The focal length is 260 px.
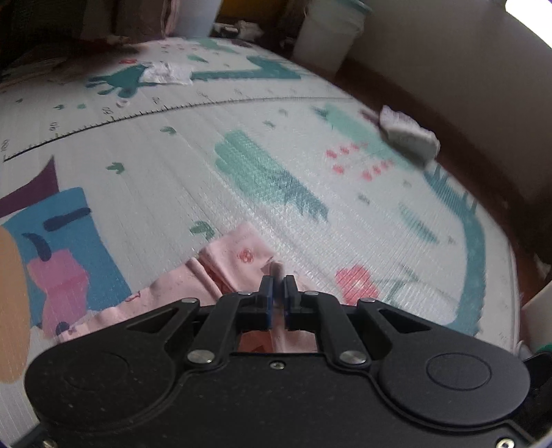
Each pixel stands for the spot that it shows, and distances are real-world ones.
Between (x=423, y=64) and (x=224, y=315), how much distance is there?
162.0 centimetres

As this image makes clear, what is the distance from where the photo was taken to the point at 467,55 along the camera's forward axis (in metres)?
0.88

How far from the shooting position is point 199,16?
783 millimetres

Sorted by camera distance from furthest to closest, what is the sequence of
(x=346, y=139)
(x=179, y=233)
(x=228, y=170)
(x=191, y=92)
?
(x=346, y=139) > (x=191, y=92) > (x=228, y=170) > (x=179, y=233)

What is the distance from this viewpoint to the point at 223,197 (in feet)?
0.94

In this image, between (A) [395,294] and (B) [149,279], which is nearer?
(B) [149,279]

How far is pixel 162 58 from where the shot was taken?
56.9 cm

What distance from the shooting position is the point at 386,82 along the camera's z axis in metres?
1.28

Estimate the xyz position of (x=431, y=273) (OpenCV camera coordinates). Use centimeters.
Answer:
(22.9, 7.7, 32.7)

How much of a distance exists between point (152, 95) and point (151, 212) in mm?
303

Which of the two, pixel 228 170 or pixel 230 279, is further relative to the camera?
pixel 228 170

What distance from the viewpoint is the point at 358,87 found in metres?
1.07

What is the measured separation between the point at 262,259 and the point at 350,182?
0.23 meters

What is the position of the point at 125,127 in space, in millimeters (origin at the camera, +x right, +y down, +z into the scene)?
(-227, -140, 315)

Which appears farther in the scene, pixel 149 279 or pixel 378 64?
pixel 378 64

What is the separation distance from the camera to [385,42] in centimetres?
116.8

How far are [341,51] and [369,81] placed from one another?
312 mm

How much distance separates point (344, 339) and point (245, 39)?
1390mm

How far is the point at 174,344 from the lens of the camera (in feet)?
0.22

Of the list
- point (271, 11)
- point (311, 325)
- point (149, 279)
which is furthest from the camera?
point (271, 11)

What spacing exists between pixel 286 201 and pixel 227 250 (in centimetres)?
12.0

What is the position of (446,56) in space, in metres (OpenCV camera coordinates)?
(0.944, -0.929, 0.970)

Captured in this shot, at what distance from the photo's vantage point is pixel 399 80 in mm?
1234
